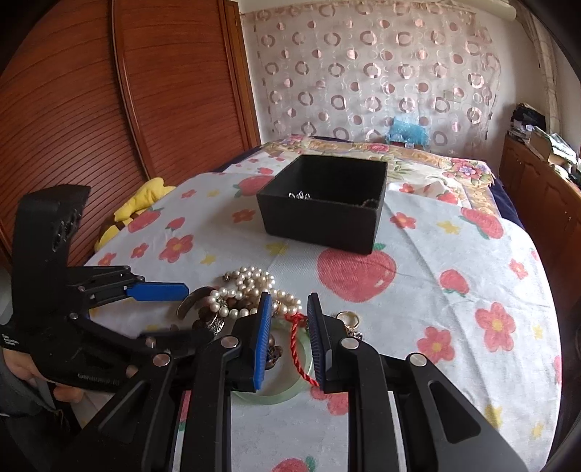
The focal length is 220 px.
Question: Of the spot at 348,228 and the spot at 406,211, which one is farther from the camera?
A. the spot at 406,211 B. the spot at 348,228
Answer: A.

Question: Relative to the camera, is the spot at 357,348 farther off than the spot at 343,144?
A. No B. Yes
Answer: A.

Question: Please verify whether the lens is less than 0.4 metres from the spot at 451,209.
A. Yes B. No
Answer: A.

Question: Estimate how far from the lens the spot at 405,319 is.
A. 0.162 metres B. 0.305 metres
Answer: A.

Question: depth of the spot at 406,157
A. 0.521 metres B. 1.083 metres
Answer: B.

